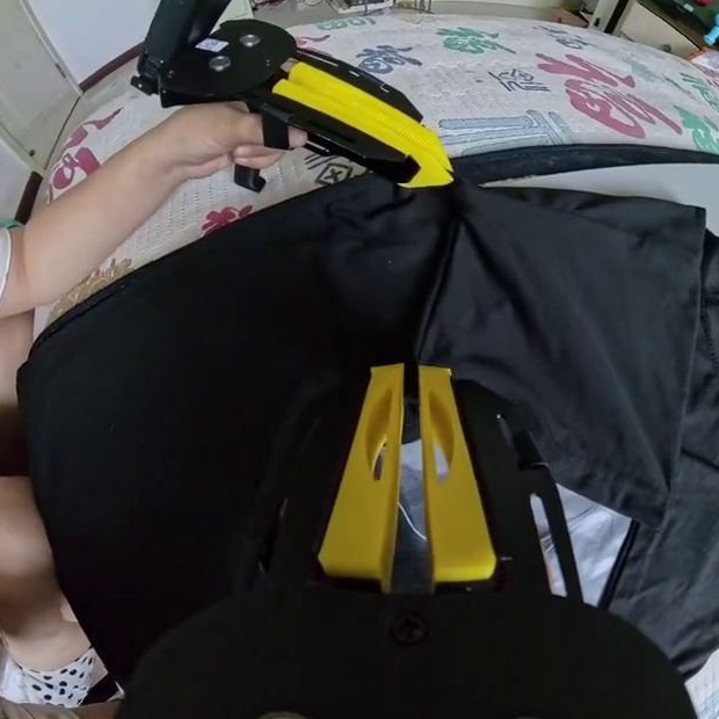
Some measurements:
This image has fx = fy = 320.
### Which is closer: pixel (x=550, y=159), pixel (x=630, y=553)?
Pixel (x=630, y=553)

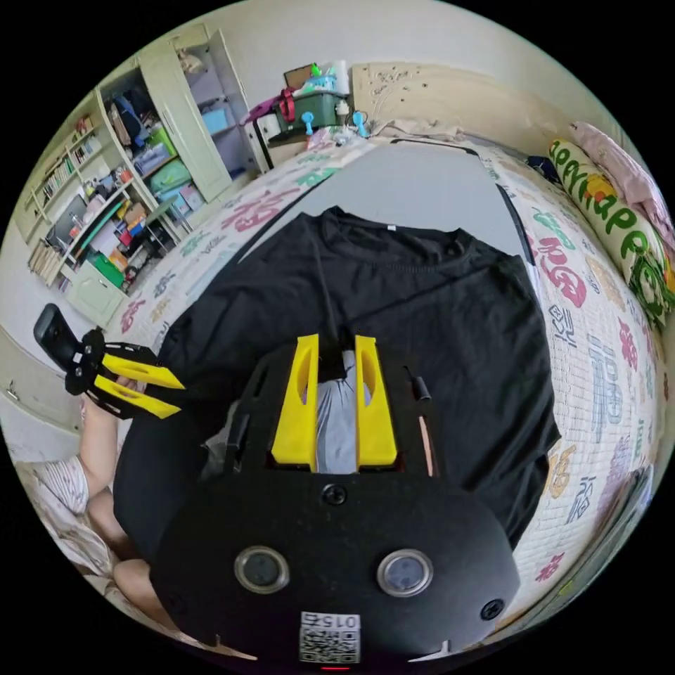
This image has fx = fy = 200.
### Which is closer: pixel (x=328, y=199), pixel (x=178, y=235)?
Pixel (x=328, y=199)

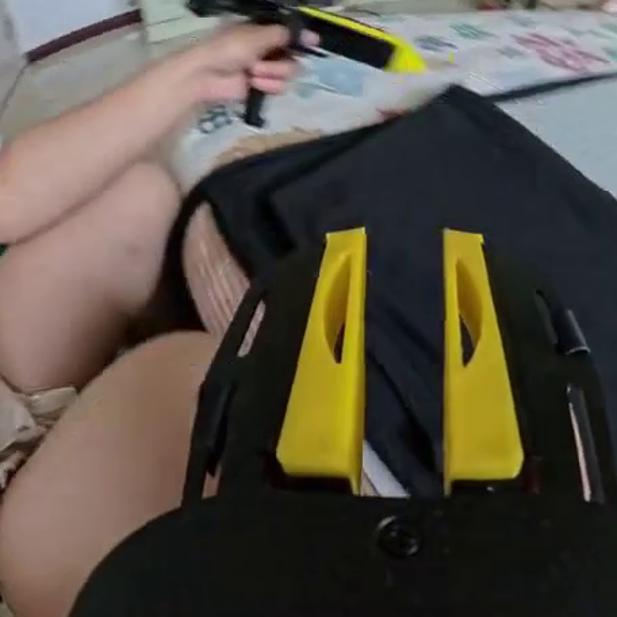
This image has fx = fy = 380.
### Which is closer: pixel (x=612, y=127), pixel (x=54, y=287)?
Pixel (x=54, y=287)

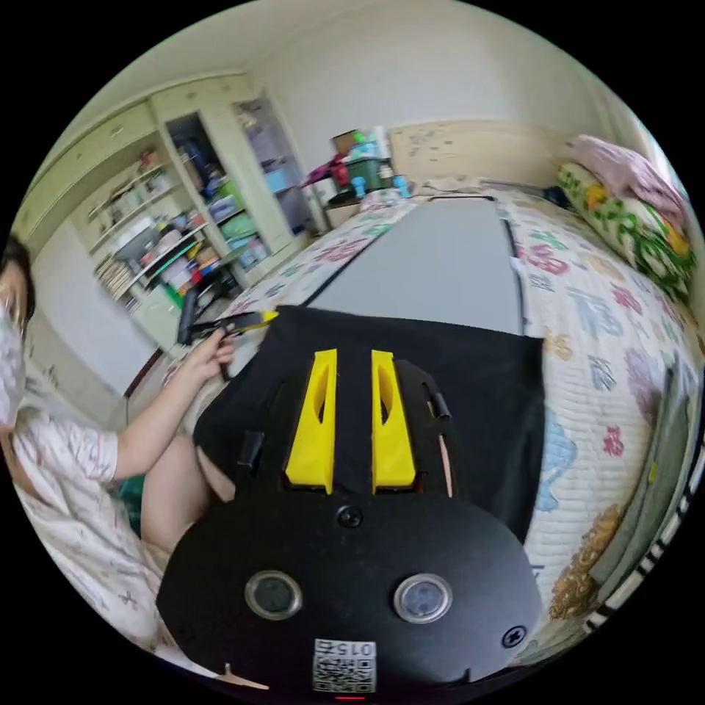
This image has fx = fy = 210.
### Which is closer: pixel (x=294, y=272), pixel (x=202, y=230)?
Pixel (x=294, y=272)

